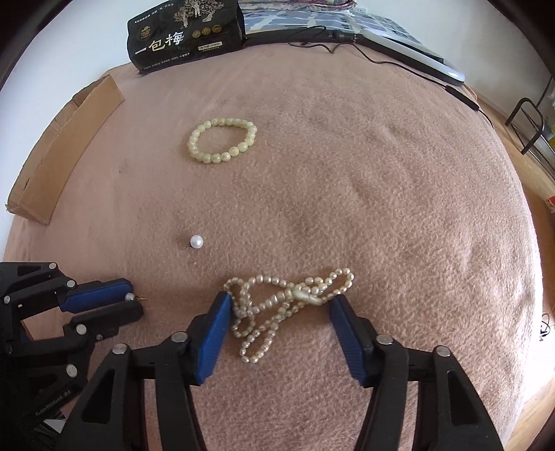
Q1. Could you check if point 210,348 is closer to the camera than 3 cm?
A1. no

